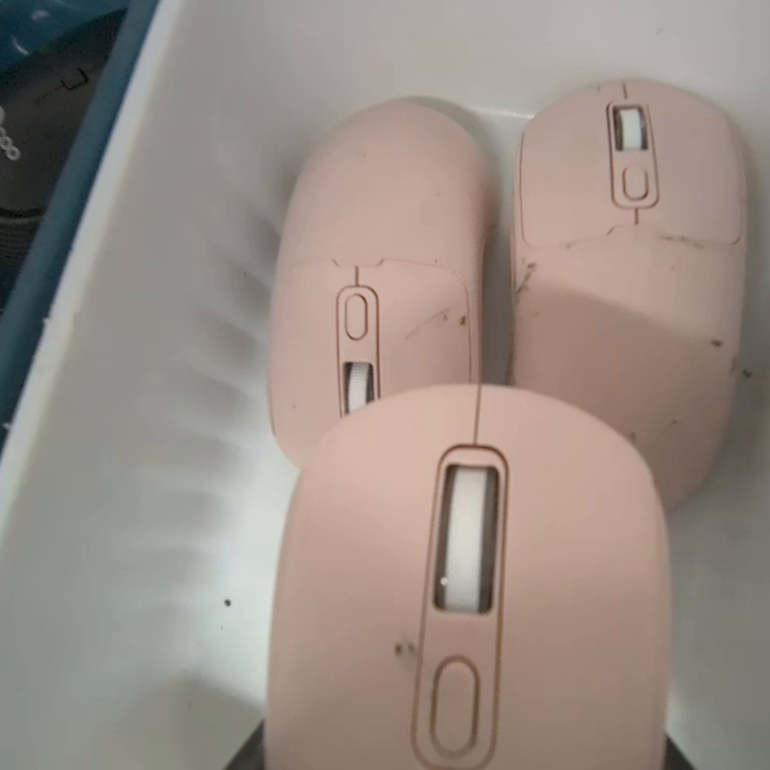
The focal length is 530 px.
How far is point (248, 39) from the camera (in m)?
0.13
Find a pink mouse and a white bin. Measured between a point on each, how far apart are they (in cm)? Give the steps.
Pink mouse: at (472, 620), depth ≈ 6.8 cm
White bin: at (94, 696), depth ≈ 12.9 cm
Offset across the image ≈ 9.8 cm
Depth offset = 12.9 - 6.8 = 6.1 cm
Total distance = √(offset across the image² + depth offset²) = √(9.8² + 6.1²) = 11.5 cm
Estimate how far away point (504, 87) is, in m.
0.16
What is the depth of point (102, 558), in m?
0.12
